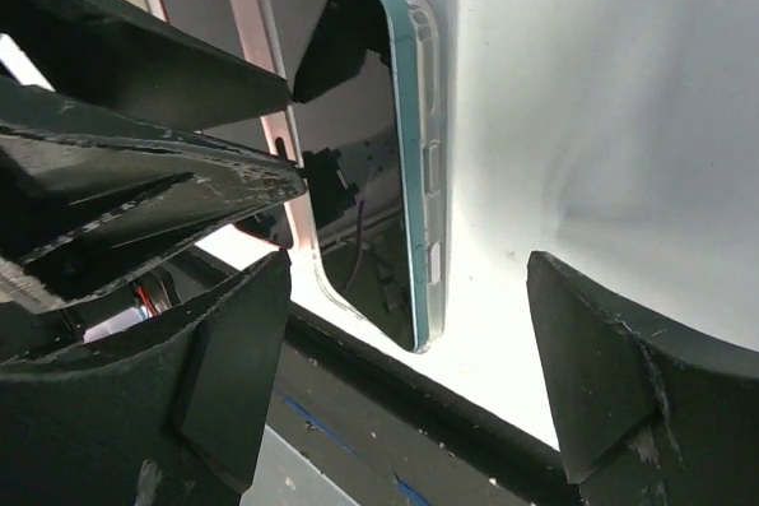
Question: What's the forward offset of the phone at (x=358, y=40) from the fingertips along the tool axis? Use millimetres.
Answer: Approx. 53 millimetres.

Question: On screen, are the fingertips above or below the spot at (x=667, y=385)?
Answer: Above.

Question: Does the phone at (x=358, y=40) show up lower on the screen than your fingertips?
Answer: No.

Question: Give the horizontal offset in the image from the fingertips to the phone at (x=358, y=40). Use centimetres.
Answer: Left 1.5 centimetres.

